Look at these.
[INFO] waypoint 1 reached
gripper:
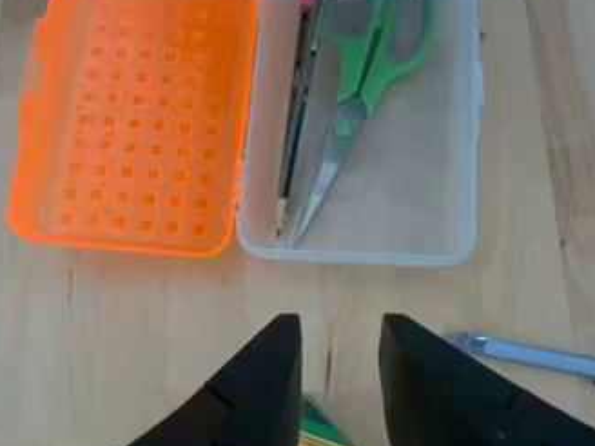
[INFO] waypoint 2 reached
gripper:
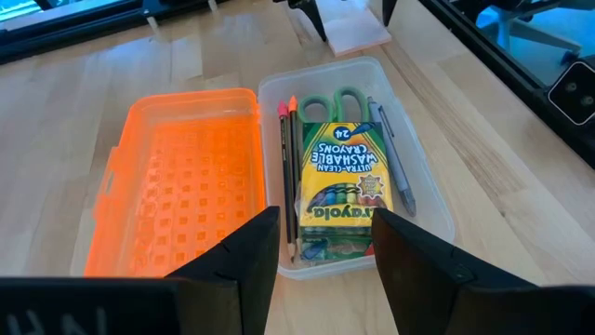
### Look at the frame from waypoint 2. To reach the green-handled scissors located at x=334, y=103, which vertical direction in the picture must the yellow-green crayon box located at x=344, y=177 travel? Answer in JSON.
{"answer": "up"}

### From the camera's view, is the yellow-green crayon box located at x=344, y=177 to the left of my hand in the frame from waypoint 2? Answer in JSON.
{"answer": false}

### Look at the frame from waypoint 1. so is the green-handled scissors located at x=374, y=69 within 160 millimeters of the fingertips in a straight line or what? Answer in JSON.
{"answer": false}

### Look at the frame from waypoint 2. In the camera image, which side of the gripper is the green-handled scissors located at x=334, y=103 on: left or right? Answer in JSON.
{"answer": "right"}

